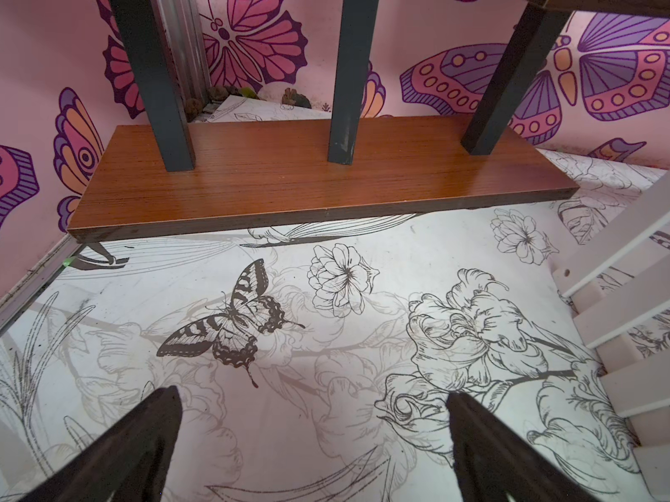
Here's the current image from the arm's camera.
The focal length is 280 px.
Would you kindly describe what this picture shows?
A brown wooden board with dark upright posts stands over a white surface printed with flowers and a butterfly, with pink butterfly-patterned walls behind and white slats at the right.
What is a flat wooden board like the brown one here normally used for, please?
Holding or supporting things
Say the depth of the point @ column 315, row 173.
271 mm
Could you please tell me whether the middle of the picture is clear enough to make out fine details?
Yes, the middle of the picture is reasonably sharp and well lit.
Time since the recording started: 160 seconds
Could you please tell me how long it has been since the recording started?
It has been 160 seconds since the recording started.
